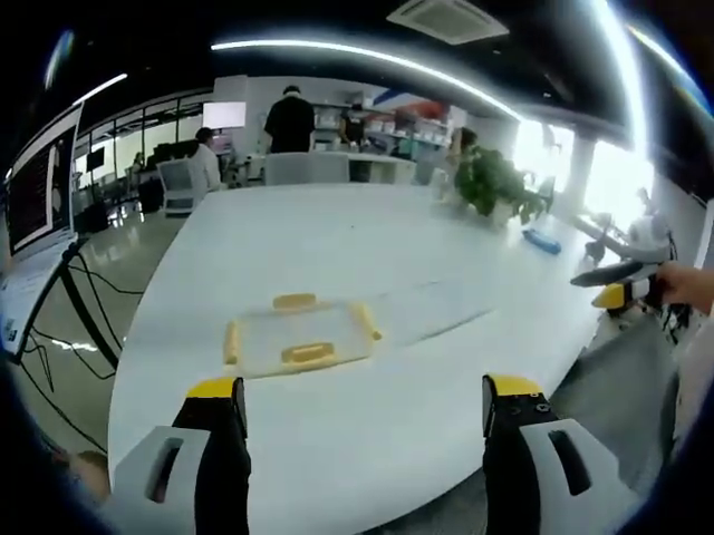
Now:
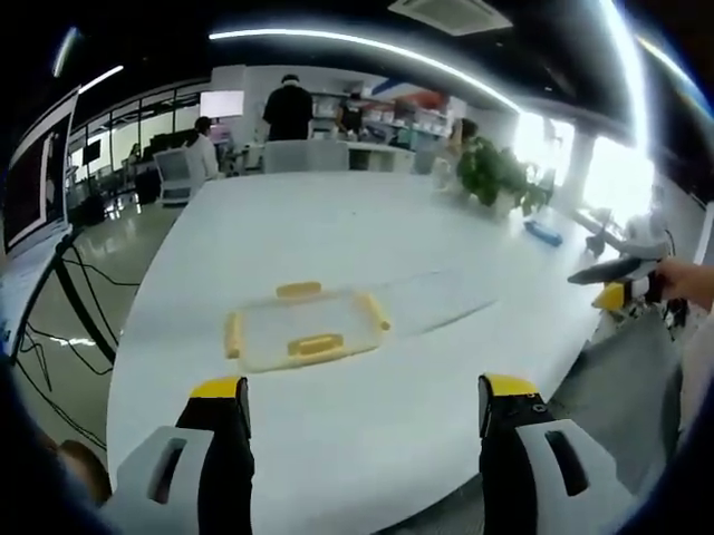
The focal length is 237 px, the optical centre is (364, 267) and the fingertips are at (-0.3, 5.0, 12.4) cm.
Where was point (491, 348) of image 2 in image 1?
[487, 355]
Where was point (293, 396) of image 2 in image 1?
[287, 400]
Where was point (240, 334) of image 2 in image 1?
[238, 342]
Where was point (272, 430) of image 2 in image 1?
[267, 432]
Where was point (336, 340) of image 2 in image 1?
[327, 349]
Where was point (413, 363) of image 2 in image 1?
[405, 372]
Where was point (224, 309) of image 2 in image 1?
[224, 318]
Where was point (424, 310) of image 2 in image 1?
[418, 320]
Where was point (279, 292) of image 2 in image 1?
[275, 303]
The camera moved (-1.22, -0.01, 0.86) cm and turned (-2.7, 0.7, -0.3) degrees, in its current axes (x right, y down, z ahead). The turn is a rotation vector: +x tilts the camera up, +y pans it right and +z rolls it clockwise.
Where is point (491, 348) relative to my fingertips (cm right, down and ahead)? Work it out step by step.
In image 1: (487, 355)
Lens distortion: too large to triangulate
Depth ~ 28.4 cm
Right of the camera ~ 17.8 cm
Down from the camera ~ 11.3 cm
Offset = (right, down, depth) - fingertips = (17.8, 11.3, 28.4) - (-0.3, 5.0, 12.4) = (18.1, 6.3, 16.0) cm
Between the fingers? no
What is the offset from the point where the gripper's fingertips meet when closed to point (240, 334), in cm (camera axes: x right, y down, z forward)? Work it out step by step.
In image 1: (238, 342)
Lens distortion: too large to triangulate
Depth ~ 25.9 cm
Right of the camera ~ -15.5 cm
Down from the camera ~ 8.3 cm
Offset = (right, down, depth) - fingertips = (-15.5, 8.3, 25.9) - (-0.3, 5.0, 12.4) = (-15.2, 3.3, 13.5) cm
Between the fingers? no
